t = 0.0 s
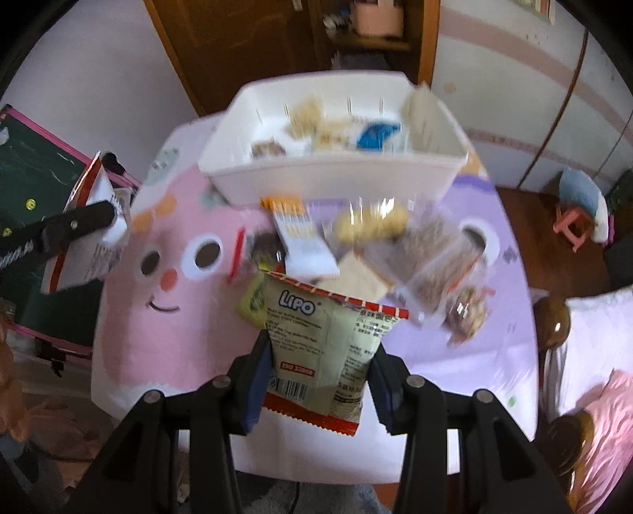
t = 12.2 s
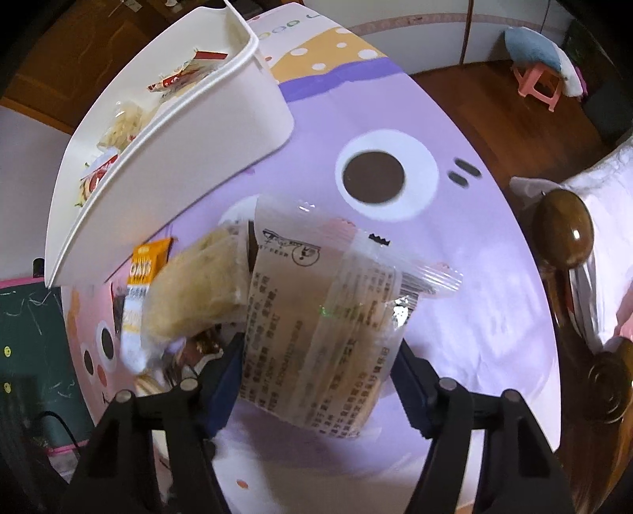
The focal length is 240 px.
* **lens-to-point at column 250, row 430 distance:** 0.15 m
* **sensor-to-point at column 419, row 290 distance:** 0.09 m
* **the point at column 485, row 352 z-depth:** 0.12 m
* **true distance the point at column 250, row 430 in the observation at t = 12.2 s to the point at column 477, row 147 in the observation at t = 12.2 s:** 1.09 m
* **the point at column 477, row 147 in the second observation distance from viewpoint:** 0.71 m
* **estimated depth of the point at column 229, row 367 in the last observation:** 0.09 m
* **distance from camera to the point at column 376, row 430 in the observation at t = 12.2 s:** 0.13 m
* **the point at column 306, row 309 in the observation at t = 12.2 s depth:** 0.10 m
